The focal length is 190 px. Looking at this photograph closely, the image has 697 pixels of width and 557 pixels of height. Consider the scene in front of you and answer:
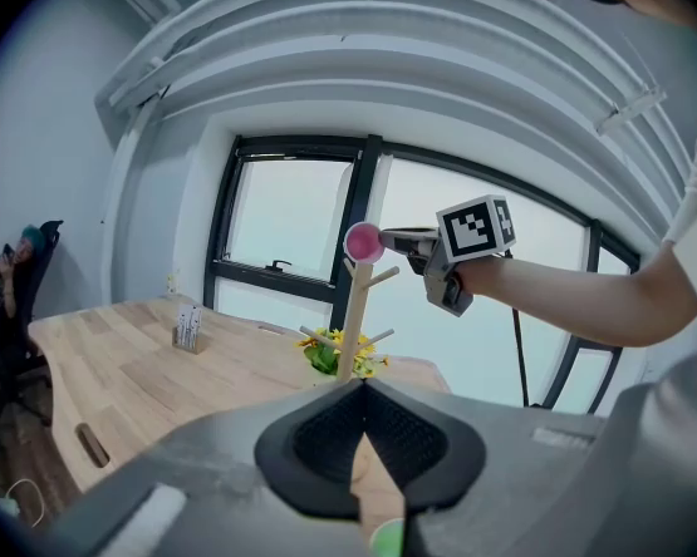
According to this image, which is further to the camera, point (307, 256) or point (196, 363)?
point (307, 256)

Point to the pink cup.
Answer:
(362, 244)

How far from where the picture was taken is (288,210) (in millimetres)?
1085

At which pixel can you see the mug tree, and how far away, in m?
(354, 321), 0.250 m

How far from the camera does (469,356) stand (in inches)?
38.25

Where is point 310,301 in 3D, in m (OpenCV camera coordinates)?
(-0.214, 0.132, 1.063)

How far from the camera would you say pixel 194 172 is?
0.825 metres

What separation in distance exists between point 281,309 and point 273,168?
885mm

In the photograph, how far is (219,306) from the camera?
3.909ft

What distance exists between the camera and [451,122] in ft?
2.091

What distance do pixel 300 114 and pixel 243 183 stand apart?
59.7 cm

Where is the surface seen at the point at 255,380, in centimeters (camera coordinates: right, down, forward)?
(-24.0, 26.1, 42.5)

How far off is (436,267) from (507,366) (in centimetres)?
130.0

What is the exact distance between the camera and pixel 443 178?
93.8 cm

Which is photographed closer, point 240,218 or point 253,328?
point 253,328

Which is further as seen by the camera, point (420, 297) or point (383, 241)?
point (420, 297)

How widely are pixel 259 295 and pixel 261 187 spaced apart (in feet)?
2.260

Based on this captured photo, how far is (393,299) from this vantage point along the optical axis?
3.390ft

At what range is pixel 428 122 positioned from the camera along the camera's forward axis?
68.6 centimetres
